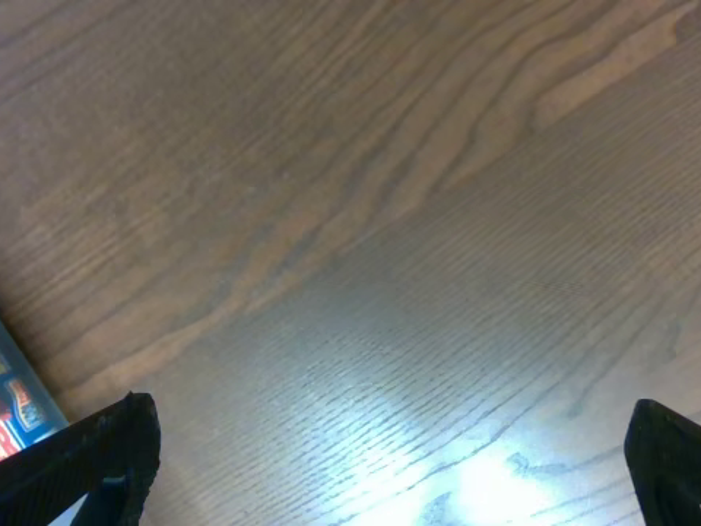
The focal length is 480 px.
Q1. How far is the point at (243, 56) from me, looking through this camera?
A1. 29.5 centimeters

Q2. What's the range from the camera to the point at (78, 246)?
A2. 32.1 centimeters

Q3. How far back from the lens is the point at (647, 441)?
A3. 8.4 centimeters

Q4. How much distance separates the camera from the point at (211, 295)?
A4. 31.9 centimeters

Q5. Depth of the point at (162, 108) from the viewer?
A5. 30.4 centimeters

Q6. What's the depth of the point at (76, 202) in this frame?
A6. 31.7 centimeters

